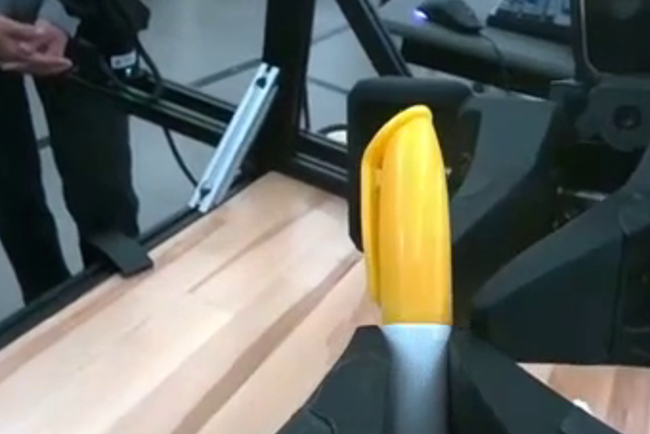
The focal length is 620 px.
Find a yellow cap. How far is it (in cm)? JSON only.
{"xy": [404, 194], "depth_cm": 10.8}
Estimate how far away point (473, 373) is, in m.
0.09
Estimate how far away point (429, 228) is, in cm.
10.6
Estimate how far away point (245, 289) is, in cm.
48.0
